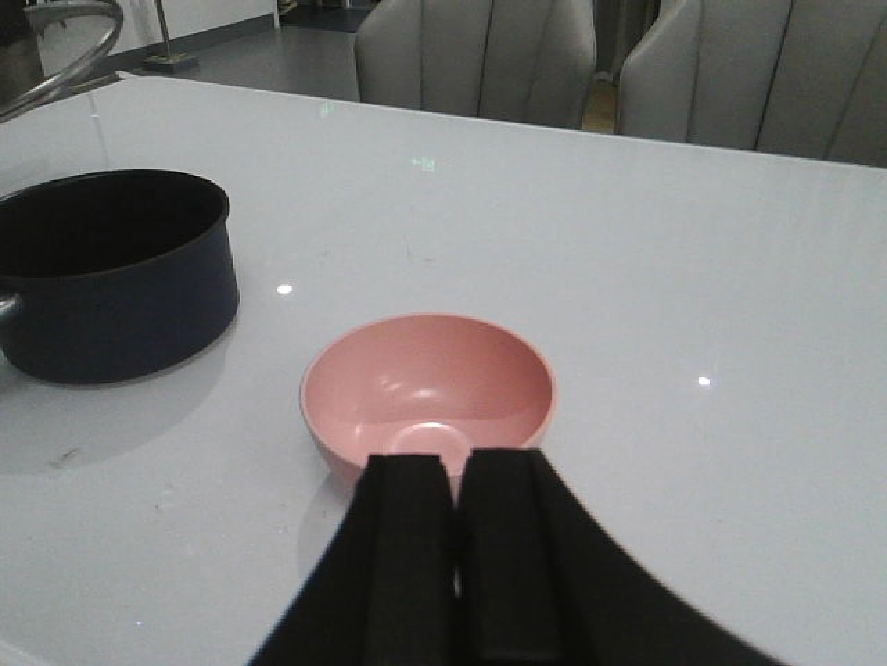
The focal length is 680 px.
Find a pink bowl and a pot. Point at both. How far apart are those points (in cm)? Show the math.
Pink bowl: at (445, 385), depth ≈ 42.2 cm
Pot: at (118, 285), depth ≈ 40.8 cm
Difference in the image plane ≈ 20.4 cm
Depth difference = 42.2 - 40.8 = 1.4 cm
Distance = √(difference in the image plane² + depth difference²) = √(20.4² + 1.4²) = 20.4 cm
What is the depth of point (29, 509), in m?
0.364
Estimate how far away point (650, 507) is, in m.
0.368
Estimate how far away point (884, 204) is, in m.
0.702
